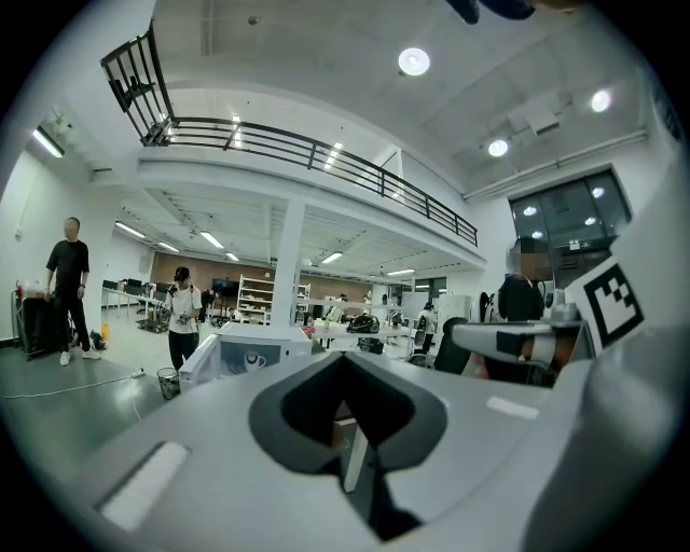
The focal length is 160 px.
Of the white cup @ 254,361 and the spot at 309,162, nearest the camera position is the white cup @ 254,361.
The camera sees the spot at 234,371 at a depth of 0.62 m.
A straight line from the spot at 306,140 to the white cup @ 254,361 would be 2.88 m long.
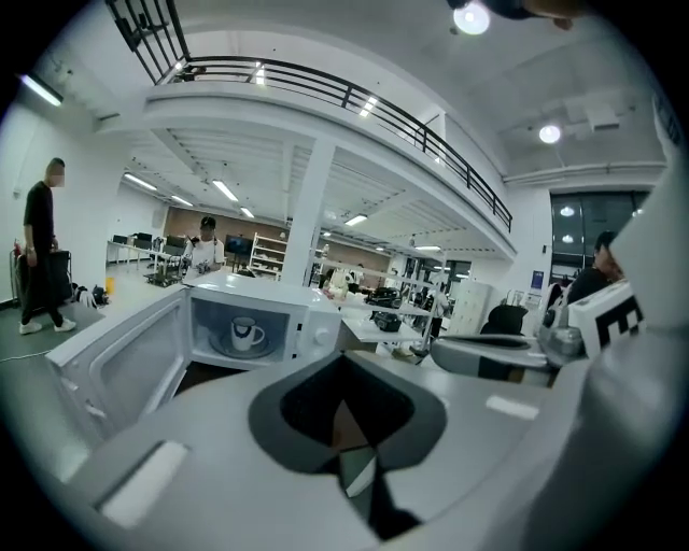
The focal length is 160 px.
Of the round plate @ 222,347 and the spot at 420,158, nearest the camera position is the round plate @ 222,347.
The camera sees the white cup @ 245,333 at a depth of 0.41 m.
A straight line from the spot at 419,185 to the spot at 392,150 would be 0.53 m long.
